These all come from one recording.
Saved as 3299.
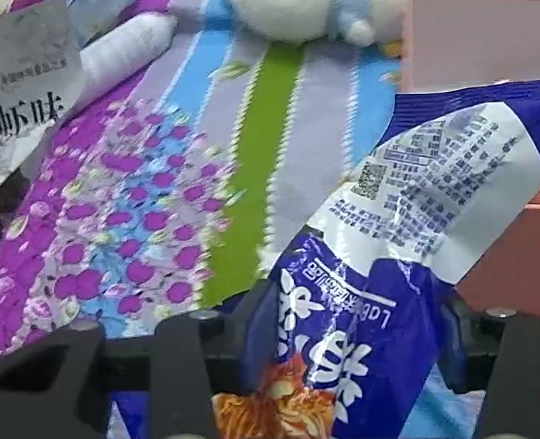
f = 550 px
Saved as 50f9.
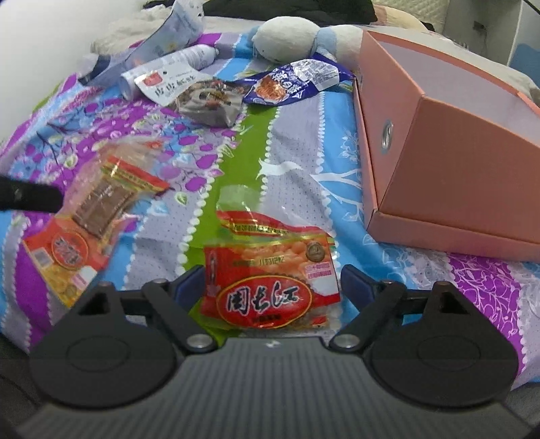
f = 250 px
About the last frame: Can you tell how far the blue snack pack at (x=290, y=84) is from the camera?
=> around 36 centimeters
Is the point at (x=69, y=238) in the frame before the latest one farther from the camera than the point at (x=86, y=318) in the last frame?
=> yes
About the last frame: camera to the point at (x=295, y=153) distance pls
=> around 25 centimeters
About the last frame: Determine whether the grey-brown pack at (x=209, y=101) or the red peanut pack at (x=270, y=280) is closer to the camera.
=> the red peanut pack
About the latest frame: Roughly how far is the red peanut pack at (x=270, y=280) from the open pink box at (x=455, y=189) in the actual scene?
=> around 13 centimeters
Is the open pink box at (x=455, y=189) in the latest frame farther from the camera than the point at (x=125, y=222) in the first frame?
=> no
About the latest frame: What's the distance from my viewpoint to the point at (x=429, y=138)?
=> around 12 centimeters
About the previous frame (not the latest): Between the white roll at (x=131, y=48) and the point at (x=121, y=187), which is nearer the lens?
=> the point at (x=121, y=187)
